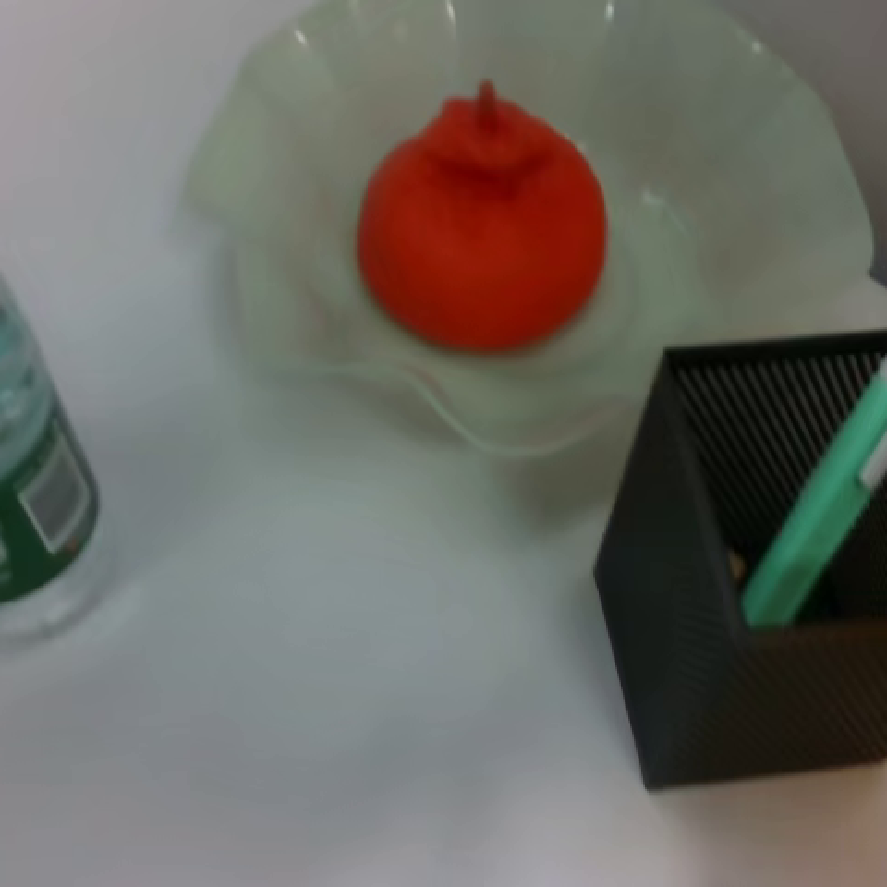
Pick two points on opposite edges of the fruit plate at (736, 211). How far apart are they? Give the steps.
Physical size ≈ 20.5 cm
Opposite edges: (226, 227), (869, 227)
Size in the image = 869 - 226 = 643 px
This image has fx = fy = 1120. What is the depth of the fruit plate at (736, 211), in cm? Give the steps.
Depth = focal length · physical size / size in the image = 1120 · 20.5 / 643 = 35.7 cm
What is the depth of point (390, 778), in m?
0.312
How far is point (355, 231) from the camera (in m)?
0.405
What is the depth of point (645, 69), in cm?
41.4
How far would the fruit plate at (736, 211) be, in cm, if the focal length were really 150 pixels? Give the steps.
Depth = focal length · physical size / size in the image = 150 · 20.5 / 643 = 4.8 cm
